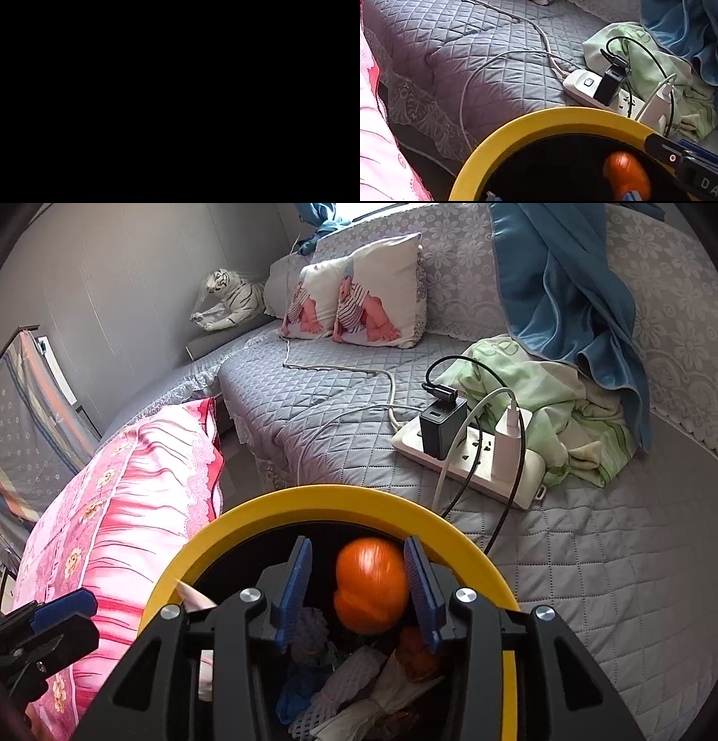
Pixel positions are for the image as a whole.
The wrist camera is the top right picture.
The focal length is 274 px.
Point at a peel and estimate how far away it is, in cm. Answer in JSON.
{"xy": [627, 174], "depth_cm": 27.5}
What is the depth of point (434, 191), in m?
0.560
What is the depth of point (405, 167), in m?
0.244
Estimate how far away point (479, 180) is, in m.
0.204
